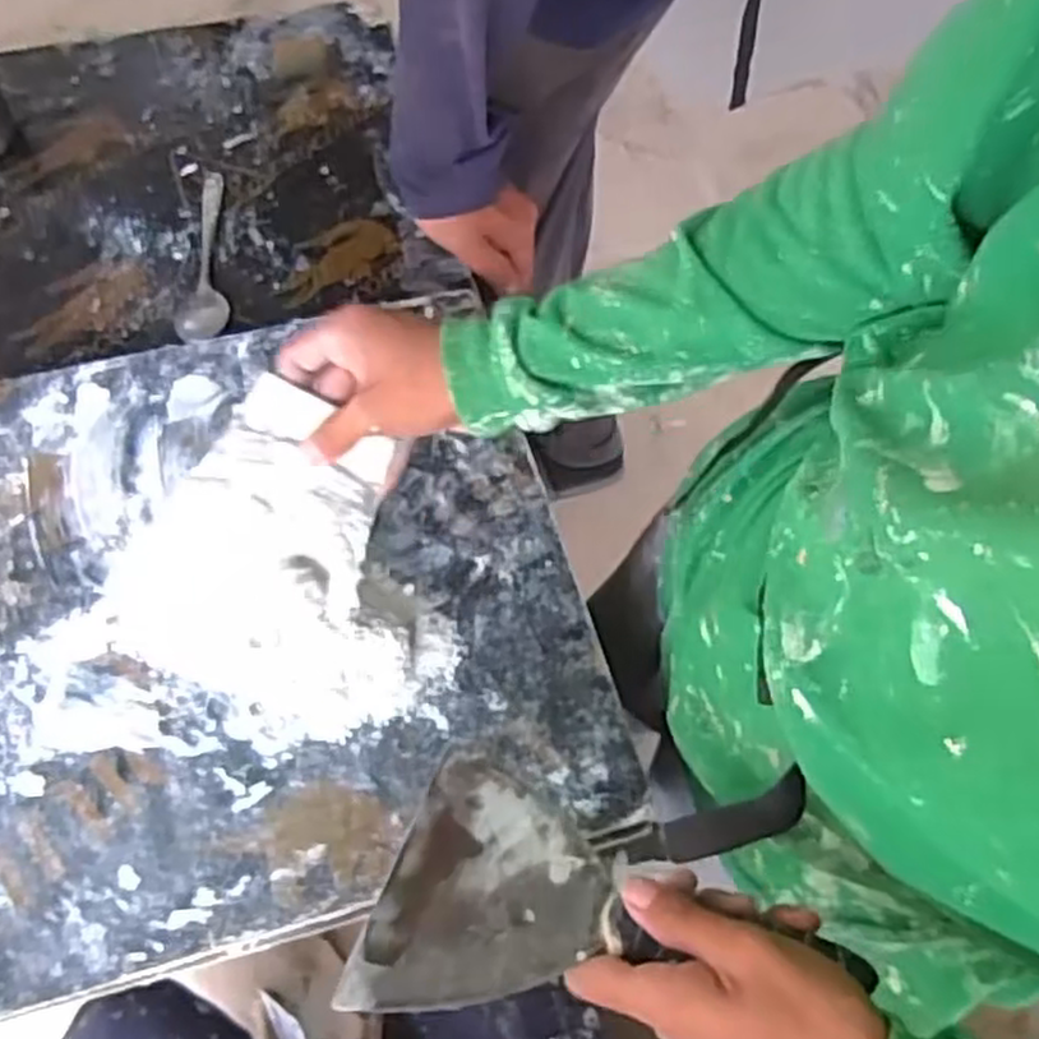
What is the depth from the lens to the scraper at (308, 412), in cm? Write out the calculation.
Edge pixels: (248, 393), (400, 470)
True size across the view ≈ 9.5 cm
Size in the image = √((400 - 248)² + (470 - 393)²) = 170 px
Focal length ≈ 920 px
Depth = focal length · true size / size in the image = 920 · 9.5 / 170 = 51.4 cm
